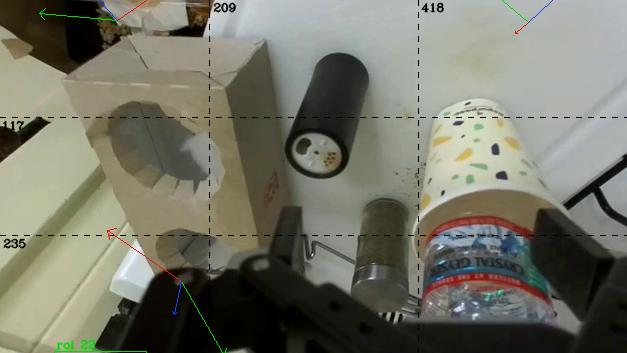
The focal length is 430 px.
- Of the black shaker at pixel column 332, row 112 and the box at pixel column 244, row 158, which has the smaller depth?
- The black shaker.
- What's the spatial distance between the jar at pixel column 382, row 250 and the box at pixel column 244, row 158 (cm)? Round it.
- About 13cm.
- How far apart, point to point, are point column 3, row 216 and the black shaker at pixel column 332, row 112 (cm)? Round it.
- About 42cm.
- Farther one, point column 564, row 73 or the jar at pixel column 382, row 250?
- The jar at pixel column 382, row 250.
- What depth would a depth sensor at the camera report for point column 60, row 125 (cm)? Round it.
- About 59cm.
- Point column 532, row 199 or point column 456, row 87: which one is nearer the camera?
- Point column 532, row 199.
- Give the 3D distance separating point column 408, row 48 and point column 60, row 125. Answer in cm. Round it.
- About 50cm.
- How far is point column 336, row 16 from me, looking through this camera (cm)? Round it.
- About 29cm.
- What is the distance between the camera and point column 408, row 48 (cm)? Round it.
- About 29cm.
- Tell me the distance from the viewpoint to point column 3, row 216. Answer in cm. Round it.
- About 48cm.
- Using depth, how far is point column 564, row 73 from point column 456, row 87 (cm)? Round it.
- About 7cm.
